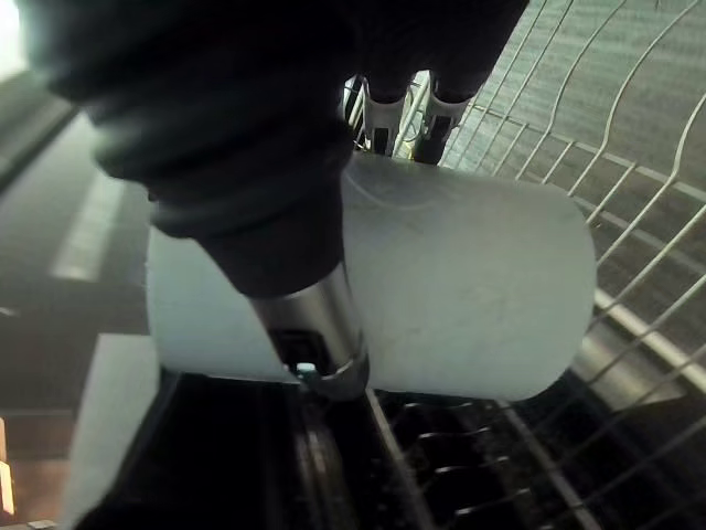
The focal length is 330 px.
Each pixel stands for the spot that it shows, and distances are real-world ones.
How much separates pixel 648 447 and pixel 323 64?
0.906 feet

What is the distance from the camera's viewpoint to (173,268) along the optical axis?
0.237ft

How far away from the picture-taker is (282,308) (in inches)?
3.07

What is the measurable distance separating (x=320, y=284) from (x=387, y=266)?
16mm

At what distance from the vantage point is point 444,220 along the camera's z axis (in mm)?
79

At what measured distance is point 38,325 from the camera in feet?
0.674

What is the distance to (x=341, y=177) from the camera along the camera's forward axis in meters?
0.079

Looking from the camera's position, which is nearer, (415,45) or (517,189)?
(415,45)

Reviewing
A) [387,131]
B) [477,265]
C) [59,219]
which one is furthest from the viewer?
[59,219]

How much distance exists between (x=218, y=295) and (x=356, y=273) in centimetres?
3.1

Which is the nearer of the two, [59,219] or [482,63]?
[482,63]

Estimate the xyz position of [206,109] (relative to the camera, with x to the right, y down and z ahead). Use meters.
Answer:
(-0.021, -0.026, 0.051)

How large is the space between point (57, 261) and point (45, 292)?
0.096ft

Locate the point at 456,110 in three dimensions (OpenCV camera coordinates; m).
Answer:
(0.038, -0.057, 0.114)

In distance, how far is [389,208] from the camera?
0.256ft

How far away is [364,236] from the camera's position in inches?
2.99

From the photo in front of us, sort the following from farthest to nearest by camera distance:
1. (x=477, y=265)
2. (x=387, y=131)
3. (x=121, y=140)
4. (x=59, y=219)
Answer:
(x=59, y=219)
(x=387, y=131)
(x=477, y=265)
(x=121, y=140)

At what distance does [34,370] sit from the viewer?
186 millimetres

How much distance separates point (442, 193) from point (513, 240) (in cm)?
2.1

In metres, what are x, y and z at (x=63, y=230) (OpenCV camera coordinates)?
(-0.219, -0.038, 0.256)

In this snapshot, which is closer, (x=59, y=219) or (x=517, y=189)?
(x=517, y=189)

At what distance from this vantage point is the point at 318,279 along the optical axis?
76 mm

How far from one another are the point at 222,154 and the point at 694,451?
0.278 metres
